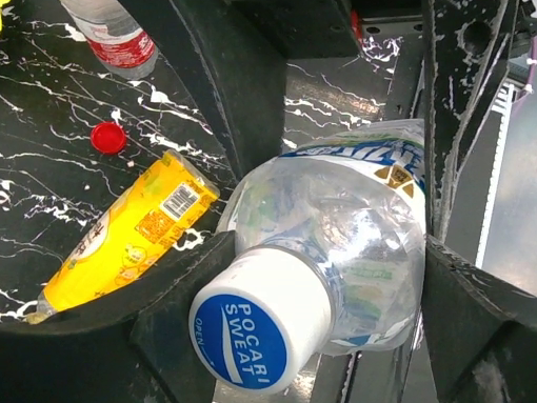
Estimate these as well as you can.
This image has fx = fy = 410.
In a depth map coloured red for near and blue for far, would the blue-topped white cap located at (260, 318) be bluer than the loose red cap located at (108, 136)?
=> no
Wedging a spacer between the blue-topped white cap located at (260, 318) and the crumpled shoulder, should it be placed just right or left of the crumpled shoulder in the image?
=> left
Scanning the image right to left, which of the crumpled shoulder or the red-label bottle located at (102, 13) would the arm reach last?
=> the red-label bottle
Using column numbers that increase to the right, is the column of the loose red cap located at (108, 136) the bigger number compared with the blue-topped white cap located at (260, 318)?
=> no
